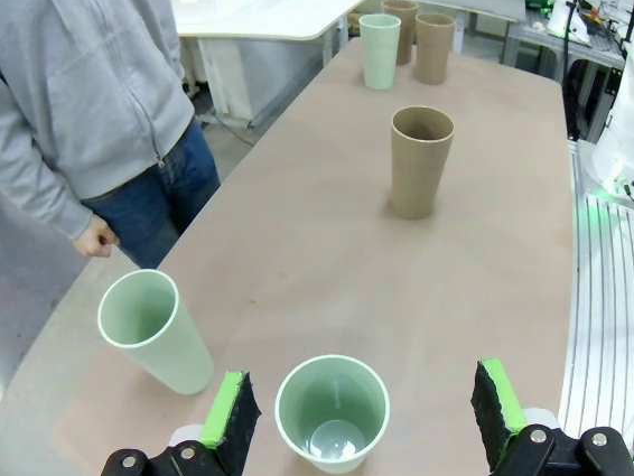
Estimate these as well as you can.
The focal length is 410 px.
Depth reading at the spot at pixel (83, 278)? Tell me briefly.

Approximately 174.9 cm.

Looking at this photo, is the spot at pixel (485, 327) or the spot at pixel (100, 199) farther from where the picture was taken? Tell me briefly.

The spot at pixel (100, 199) is further away.

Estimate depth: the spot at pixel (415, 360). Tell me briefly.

Depth: 47.3 cm.

